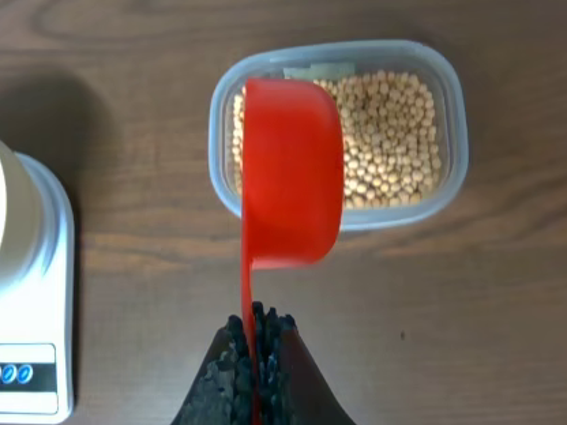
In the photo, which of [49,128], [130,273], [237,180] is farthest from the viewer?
[49,128]

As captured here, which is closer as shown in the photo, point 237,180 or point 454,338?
point 237,180

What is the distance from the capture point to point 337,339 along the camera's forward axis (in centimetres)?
33.2

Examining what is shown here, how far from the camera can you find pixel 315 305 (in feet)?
1.105

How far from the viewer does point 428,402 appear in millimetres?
319

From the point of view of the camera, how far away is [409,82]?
30.2 centimetres

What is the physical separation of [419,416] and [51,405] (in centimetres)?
27.4

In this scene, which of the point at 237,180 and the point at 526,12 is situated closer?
the point at 237,180

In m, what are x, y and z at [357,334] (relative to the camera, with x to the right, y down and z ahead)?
(0.053, 0.089, 0.331)

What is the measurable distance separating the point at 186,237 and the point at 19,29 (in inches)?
10.71

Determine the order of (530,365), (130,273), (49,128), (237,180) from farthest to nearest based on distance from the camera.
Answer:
1. (49,128)
2. (130,273)
3. (530,365)
4. (237,180)

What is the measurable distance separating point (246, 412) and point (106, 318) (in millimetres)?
321

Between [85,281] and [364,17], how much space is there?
321 millimetres

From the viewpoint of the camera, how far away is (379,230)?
341mm

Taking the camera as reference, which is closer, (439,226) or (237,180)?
(237,180)

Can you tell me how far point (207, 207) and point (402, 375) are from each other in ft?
0.626

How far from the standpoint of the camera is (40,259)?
32.4 centimetres

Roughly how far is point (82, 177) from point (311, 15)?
0.242 m

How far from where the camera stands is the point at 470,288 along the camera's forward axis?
32.9 cm

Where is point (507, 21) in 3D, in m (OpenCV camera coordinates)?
(0.175, -0.151, 0.358)

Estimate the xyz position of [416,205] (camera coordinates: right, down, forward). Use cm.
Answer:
(7.8, -0.5, 27.1)

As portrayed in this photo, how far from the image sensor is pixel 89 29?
1.297 feet

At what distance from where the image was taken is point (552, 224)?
33.0cm
